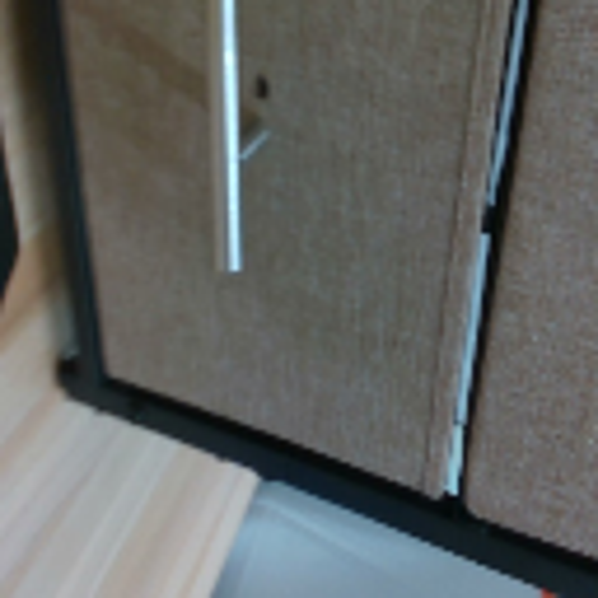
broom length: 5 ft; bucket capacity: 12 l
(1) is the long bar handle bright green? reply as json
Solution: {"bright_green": false, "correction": "the bar handle is shiny silver"}
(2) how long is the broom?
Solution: 5 ft
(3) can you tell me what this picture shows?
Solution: it's a blurry, tilted close-up of brown textured panels in a black frame, with a silver bar handle on one of them and light wood nearby.
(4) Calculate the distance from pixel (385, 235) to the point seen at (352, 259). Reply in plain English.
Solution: Just about 0.017 m.
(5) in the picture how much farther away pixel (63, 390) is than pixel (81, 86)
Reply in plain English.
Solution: Pixel (63, 390) is 0.083 m farther back.
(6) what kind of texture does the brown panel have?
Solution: it has a woven, fabric-like texture with fine flecks.
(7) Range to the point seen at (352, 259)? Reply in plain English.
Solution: The point seen at (352, 259) sits about 0.251 m away.
